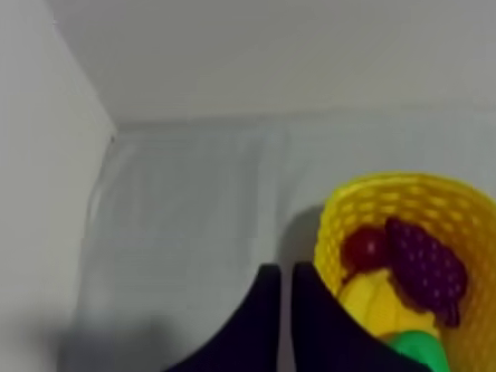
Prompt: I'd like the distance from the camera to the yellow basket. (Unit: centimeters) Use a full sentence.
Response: The yellow basket appears at a camera distance of 44.5 cm.

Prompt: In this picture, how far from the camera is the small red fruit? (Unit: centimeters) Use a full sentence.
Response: From where the picture was taken, the small red fruit is about 46.5 cm away.

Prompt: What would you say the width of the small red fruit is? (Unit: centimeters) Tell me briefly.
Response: Width-wise, the small red fruit comes in at 5.0 cm.

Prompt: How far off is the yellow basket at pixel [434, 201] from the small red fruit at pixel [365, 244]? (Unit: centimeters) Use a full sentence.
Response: Measured point to point, the small red fruit at pixel [365, 244] and the yellow basket at pixel [434, 201] are 8.8 cm apart.

